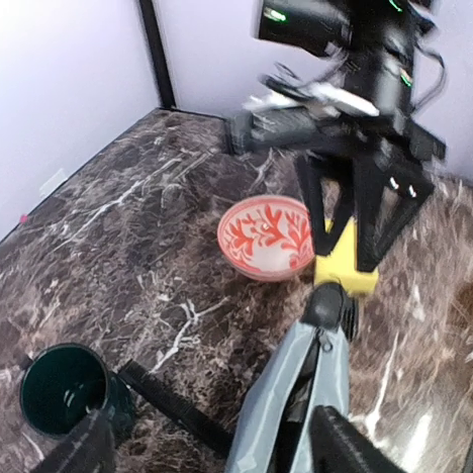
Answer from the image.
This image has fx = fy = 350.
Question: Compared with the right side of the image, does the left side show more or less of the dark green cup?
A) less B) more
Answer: B

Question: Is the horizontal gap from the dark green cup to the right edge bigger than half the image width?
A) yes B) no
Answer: A

